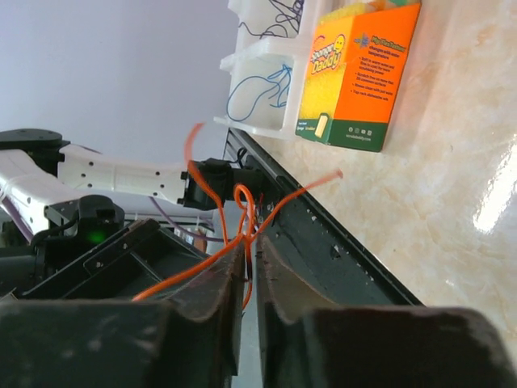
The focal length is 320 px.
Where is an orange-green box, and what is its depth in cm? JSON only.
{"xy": [368, 44], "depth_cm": 27.9}
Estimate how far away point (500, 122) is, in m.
0.217
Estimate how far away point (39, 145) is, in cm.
45.7
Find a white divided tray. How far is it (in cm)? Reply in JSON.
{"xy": [284, 22], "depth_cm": 50.8}
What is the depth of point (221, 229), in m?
0.865
